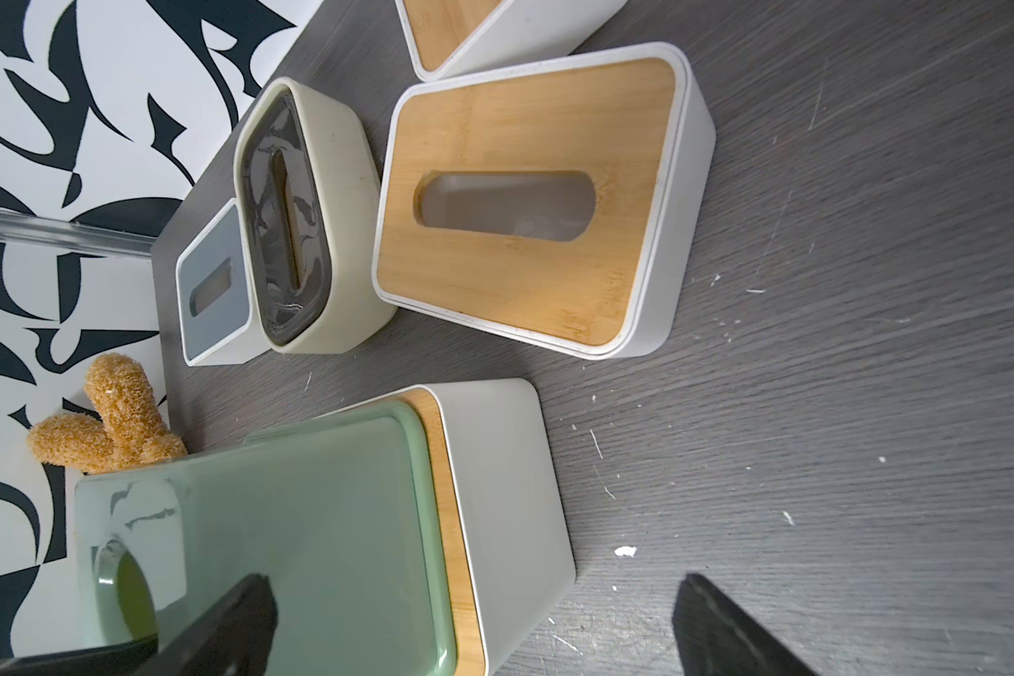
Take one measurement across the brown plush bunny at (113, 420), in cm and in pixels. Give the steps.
Actual size ≈ 17.6 cm
Edge pixels: (40, 460), (153, 399)
Size in the image = √((153 − 40)² + (460 − 399)²) = 128 px
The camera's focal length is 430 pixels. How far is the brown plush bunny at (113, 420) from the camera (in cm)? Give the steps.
Depth = focal length × actual size / size in the image = 430 × 17.6 / 128 = 59.1 cm
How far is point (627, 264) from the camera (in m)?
0.18
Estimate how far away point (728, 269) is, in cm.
21.0
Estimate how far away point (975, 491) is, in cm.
15.9
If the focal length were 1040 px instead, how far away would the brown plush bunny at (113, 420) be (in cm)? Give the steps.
Depth = focal length × actual size / size in the image = 1040 × 17.6 / 128 = 143.0 cm
